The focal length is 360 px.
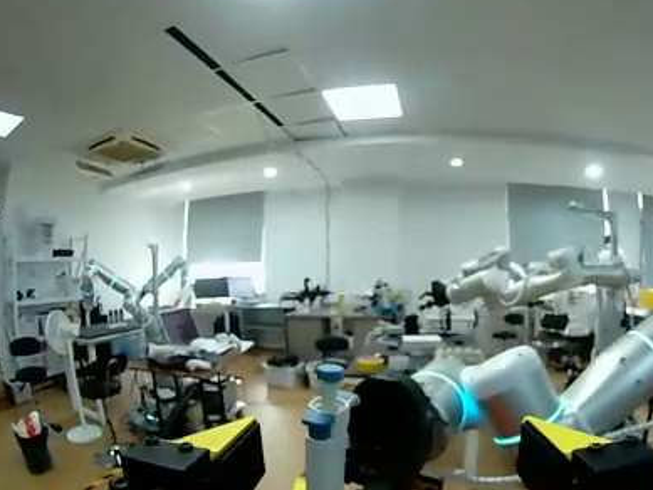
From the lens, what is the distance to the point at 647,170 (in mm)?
2972

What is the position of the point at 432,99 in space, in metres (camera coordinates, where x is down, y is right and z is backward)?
(-1.248, 0.834, -2.740)

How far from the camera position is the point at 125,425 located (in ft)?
7.55

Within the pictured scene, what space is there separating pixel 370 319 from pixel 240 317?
2.33 m

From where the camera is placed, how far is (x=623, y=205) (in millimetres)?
4084

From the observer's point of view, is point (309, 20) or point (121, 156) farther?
point (121, 156)

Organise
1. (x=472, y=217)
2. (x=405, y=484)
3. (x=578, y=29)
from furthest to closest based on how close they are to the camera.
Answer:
(x=472, y=217) > (x=578, y=29) > (x=405, y=484)

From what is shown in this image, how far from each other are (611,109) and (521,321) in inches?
107.65

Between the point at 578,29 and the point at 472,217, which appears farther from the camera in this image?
the point at 472,217

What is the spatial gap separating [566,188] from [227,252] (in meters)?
5.36

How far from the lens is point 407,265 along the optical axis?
191.64 inches

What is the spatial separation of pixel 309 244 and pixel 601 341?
13.617ft

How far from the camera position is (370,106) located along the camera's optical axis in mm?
2878

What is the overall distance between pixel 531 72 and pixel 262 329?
4.73m

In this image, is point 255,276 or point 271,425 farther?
point 255,276

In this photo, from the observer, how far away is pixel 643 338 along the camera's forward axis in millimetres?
316

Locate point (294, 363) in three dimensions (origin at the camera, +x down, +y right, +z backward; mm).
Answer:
(1247, -364, -3657)

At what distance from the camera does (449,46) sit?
6.379 feet

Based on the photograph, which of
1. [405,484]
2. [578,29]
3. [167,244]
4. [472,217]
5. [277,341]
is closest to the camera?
[405,484]

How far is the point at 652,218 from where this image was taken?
12.415 feet

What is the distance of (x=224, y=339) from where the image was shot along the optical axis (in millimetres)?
2183

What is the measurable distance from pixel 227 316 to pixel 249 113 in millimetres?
3116

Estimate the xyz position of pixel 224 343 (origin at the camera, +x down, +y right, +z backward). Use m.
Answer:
(0.587, -0.651, -2.100)
